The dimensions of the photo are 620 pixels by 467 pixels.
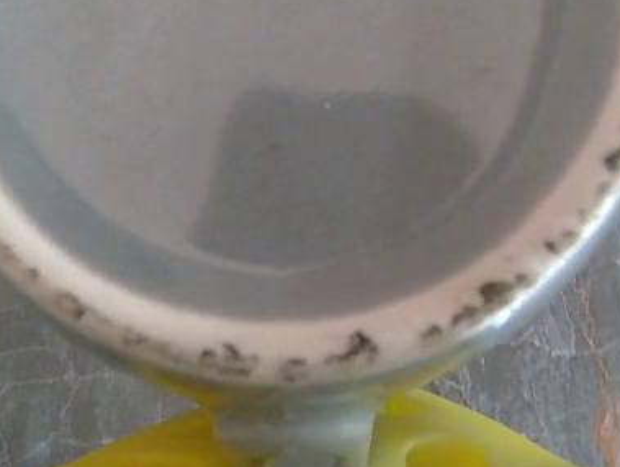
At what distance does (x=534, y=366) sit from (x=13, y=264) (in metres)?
0.125

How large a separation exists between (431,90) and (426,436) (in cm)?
4.2

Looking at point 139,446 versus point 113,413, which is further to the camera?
point 113,413

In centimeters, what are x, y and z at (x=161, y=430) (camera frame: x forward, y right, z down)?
(8.0, -1.8, 2.4)

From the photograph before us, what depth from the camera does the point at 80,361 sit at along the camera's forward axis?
0.145m

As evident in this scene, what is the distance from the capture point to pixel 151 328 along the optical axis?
0.136 feet

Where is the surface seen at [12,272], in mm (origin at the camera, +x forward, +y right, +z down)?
(41, -19, 3)

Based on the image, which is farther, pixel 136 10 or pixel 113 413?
pixel 113 413

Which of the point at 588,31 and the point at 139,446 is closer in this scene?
the point at 588,31

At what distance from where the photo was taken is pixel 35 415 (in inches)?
5.73

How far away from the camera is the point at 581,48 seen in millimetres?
44

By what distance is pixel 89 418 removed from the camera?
14.5 cm

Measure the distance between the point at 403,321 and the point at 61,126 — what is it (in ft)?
0.104

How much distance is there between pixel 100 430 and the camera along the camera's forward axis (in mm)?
145

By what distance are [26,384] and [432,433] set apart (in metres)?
0.105

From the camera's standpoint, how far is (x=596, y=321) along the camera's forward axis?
0.468ft

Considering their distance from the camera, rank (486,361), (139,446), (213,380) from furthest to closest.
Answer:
(486,361) → (139,446) → (213,380)

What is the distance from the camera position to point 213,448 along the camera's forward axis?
74 millimetres

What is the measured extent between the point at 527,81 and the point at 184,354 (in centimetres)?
3.3

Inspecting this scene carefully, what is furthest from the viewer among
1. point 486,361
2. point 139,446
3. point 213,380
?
point 486,361

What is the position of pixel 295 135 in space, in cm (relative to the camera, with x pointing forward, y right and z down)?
(5.5, -0.1, -0.9)

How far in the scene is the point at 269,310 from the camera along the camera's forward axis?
0.146 feet
